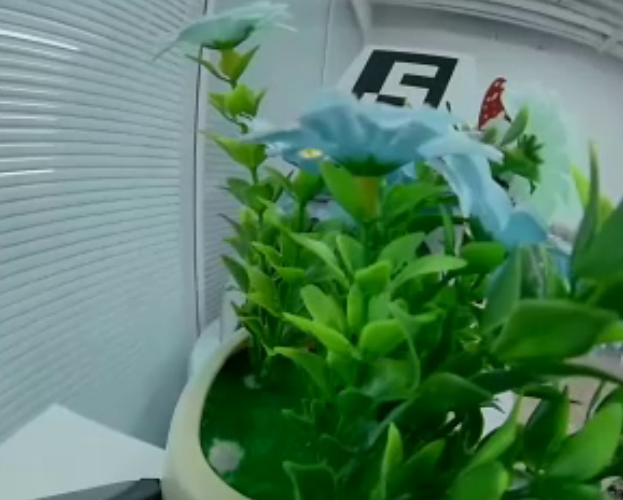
Input: If I'm looking through this camera, how far away is the point at column 184, row 63?
Output: 74.0 centimeters
Input: If I'm looking through this camera, how far away is the point at column 117, row 141?
Output: 60.0 centimeters
Input: If I'm looking through this camera, how far away is the point at column 123, row 382?
Output: 65.3 centimeters
Input: If I'm looking through this camera, how far away is the point at column 139, row 136?
Output: 65.4 centimeters
